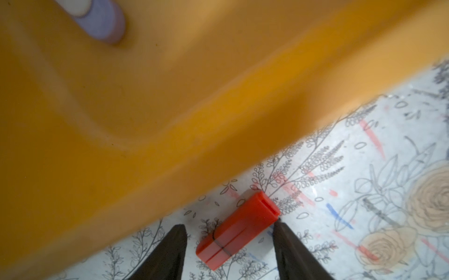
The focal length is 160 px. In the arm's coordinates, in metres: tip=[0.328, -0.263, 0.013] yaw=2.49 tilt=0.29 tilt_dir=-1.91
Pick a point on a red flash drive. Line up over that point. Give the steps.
Red flash drive: at (258, 213)
Where the gripper would land: (227, 230)
Offset right in the image ≈ 0.017 m
Offset up in the image ≈ 0.014 m
Image right, in the arm's axes = (cos(yaw), sin(yaw)) = (cos(2.49), sin(2.49)) = (-0.795, 0.606)
Image up, in the arm's axes = (-sin(yaw), cos(yaw)) = (-0.606, -0.795)
Move = offset right * image right + offset up * image up = 0.017 * (-0.795, 0.606) + 0.014 * (-0.606, -0.795) = (-0.022, -0.001) m
Target = tip + move = (0.328, -0.263) + (-0.022, -0.001) = (0.306, -0.264) m
Distance to move = sqrt((-0.022)^2 + (-0.001)^2) = 0.022 m
Already lined up (within 0.02 m)? 0.022 >= 0.02, so no
